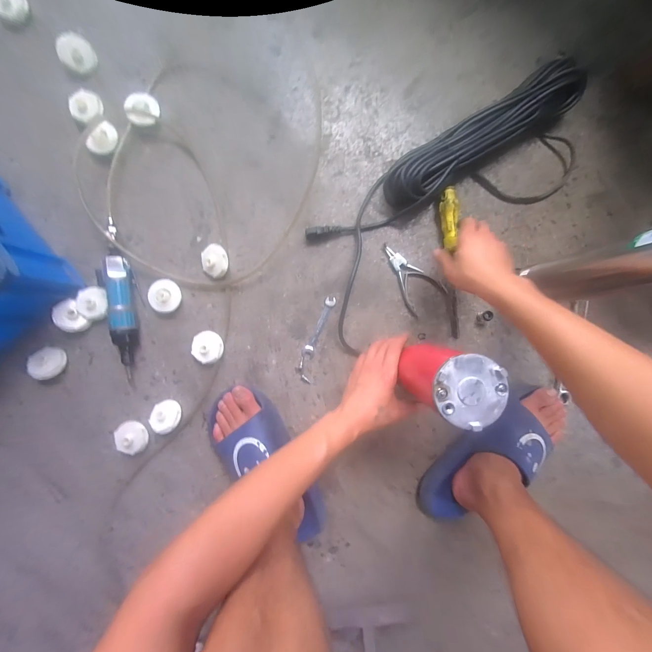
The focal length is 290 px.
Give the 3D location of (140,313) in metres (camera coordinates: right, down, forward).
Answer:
(-0.332, -0.023, 0.521)

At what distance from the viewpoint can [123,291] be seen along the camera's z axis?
1.640 feet

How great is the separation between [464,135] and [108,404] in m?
0.78

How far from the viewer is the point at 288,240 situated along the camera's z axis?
531mm

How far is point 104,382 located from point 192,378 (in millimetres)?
166

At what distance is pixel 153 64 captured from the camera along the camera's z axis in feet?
1.77

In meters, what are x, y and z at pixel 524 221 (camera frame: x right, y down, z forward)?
(0.367, -0.194, 0.539)

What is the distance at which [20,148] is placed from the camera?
0.53 metres

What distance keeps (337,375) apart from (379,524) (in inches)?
11.21

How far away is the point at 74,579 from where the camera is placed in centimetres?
51.6

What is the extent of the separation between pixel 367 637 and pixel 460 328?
551mm

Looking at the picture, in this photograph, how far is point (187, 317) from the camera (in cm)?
52.5

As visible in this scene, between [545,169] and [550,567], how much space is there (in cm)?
61.3

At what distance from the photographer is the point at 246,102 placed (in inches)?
21.05

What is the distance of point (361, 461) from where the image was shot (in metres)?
0.53

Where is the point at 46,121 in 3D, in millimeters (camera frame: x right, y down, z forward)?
(-507, -371, 529)

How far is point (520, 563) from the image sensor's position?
0.30 metres

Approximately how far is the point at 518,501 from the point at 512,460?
3.35 inches
